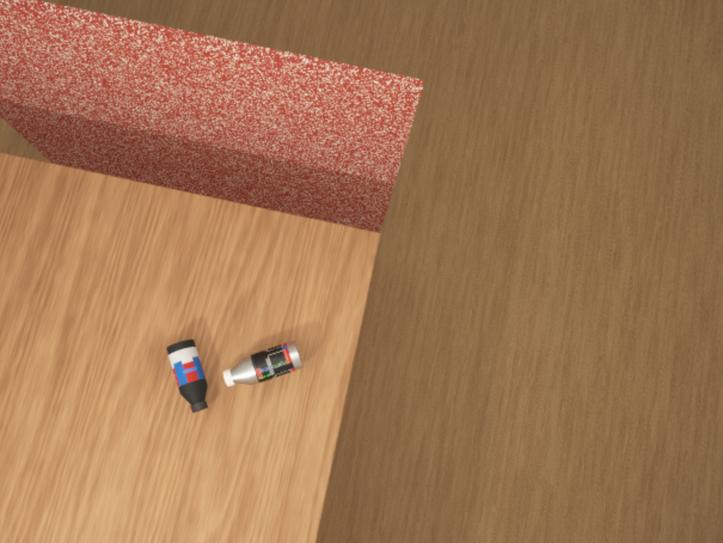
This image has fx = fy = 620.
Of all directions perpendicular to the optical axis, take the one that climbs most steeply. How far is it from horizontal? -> 13°
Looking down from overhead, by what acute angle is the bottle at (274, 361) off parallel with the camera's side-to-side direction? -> 19°
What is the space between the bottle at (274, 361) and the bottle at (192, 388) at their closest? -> 3.6 cm
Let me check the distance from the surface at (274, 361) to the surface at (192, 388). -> 15.5 cm
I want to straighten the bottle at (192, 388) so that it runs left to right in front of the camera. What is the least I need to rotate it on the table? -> 70°
